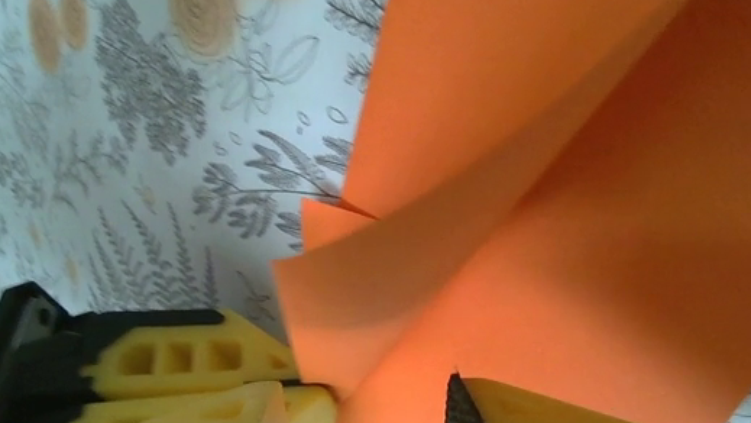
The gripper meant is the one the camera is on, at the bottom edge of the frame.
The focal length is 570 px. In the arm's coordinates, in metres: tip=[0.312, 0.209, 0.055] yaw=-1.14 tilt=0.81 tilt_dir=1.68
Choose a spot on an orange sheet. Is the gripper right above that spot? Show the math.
Orange sheet: pixel (595, 233)
Spot straight below the gripper: (502, 324)
Gap right in the picture ≈ 0.019 m
Gap up in the picture ≈ 0.024 m
Picture right, in the arm's axes = (cos(yaw), sin(yaw)) = (cos(-1.14), sin(-1.14)) = (0.418, -0.909)
Picture up, in the arm's axes = (-sin(yaw), cos(yaw)) = (0.909, 0.418)
Move = gap right × picture right + gap up × picture up = 0.019 × (0.418, -0.909) + 0.024 × (0.909, 0.418) = (0.030, -0.007) m
Target = tip + move = (0.312, 0.209) + (0.030, -0.007) = (0.342, 0.202) m
Length of the move = √(0.030² + (-0.007)²) = 0.031 m
Lined up (within 0.02 m)? 0.031 ≥ 0.02, so no
